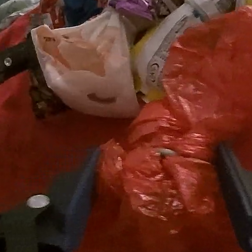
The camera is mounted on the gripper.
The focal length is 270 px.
Tell me how wide the white-and-orange plastic bag at (87, 68) is.
5.6 centimetres
From the white-and-orange plastic bag at (87, 68), how far is the crumpled red plastic bag at (177, 150)?
7.7 centimetres
How far away does the white-and-orange plastic bag at (87, 68) sit from the point where this was shot?
15.5 centimetres
